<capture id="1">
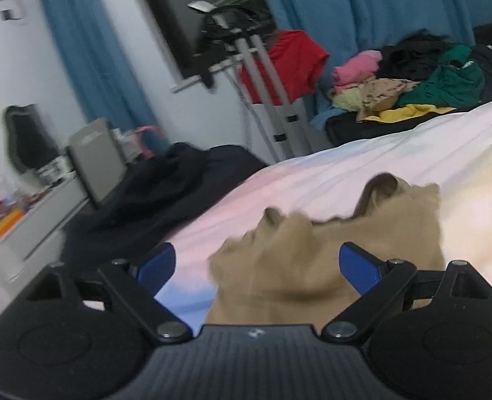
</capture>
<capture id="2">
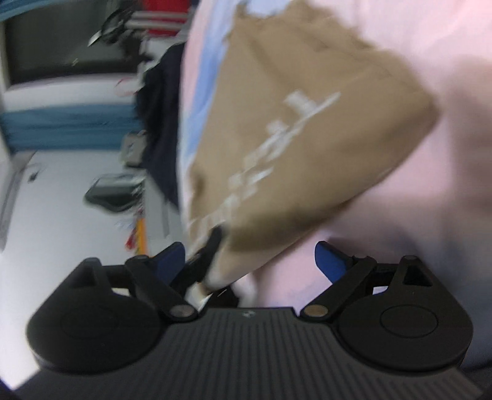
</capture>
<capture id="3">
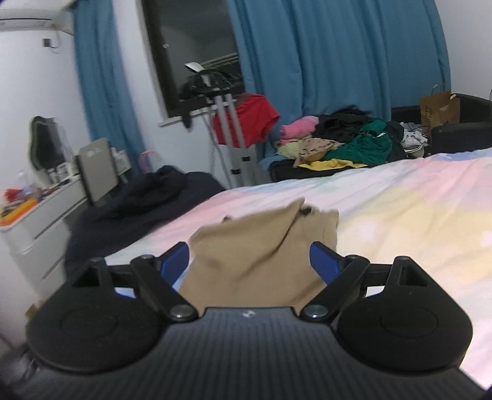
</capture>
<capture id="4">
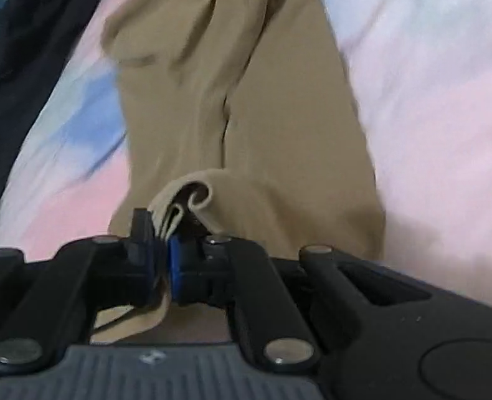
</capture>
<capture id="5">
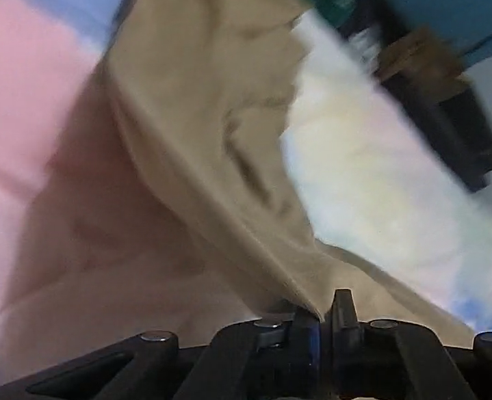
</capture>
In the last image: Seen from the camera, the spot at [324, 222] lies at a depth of 25.0 in.
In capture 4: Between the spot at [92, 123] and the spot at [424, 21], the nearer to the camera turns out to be the spot at [424, 21].
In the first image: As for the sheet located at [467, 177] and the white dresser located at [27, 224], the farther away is the white dresser.
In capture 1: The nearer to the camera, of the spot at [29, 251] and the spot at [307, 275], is the spot at [307, 275].
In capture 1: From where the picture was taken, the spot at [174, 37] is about 62.3 in away.
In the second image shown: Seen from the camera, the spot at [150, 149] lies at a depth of 25.2 in.
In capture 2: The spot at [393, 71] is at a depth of 3.7 in.
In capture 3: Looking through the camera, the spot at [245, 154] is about 51.6 in away.
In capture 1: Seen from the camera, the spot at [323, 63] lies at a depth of 39.0 in.
